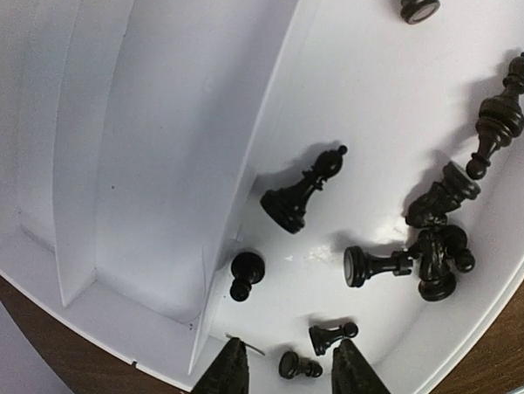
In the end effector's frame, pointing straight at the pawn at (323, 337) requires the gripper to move down.
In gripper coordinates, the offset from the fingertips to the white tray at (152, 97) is 6.1cm to the left, 8.0cm up and 5.9cm forward.
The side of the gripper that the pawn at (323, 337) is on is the right.
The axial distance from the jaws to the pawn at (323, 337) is 3.1cm.
